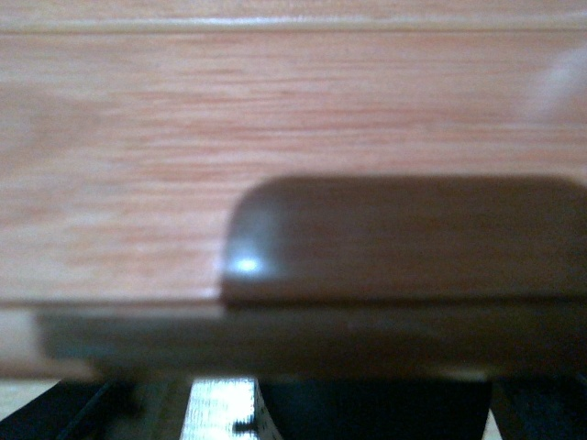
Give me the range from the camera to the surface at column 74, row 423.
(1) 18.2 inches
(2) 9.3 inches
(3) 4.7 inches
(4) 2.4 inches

(4)

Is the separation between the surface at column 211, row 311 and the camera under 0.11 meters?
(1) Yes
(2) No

(1)

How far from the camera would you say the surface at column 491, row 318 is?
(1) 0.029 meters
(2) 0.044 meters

(2)

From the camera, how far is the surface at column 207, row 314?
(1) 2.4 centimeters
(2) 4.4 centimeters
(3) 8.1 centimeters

(2)

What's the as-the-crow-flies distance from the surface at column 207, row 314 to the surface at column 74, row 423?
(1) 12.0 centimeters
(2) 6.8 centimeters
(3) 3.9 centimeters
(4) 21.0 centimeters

(3)

